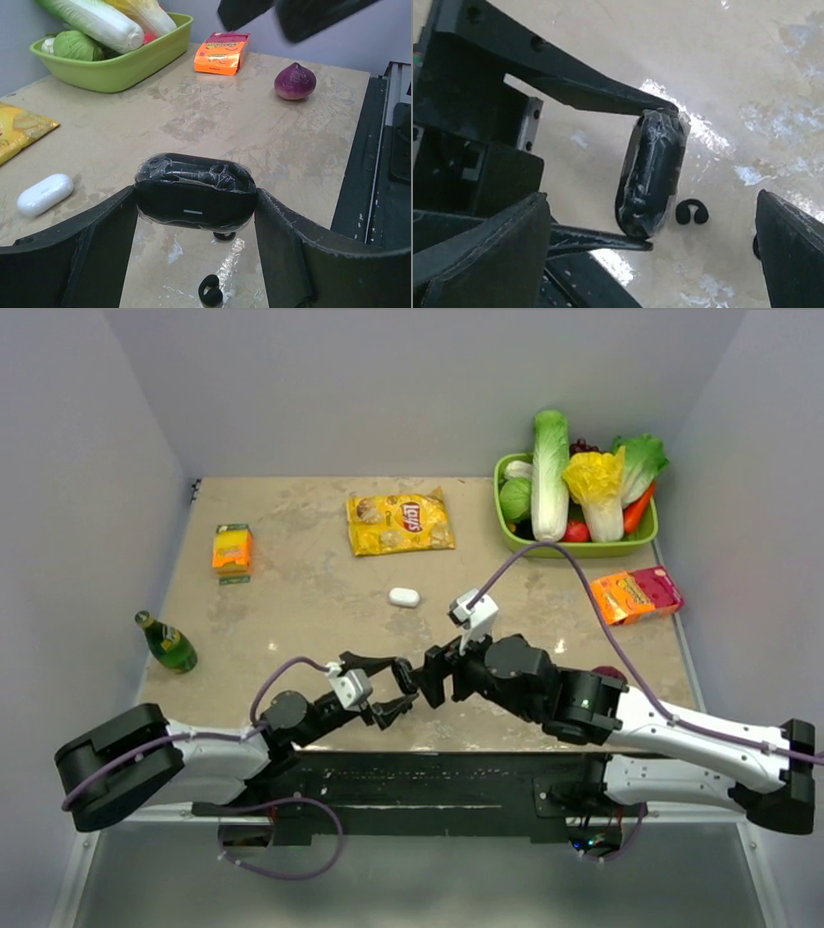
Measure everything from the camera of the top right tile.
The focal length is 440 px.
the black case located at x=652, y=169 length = 0.06 meters.
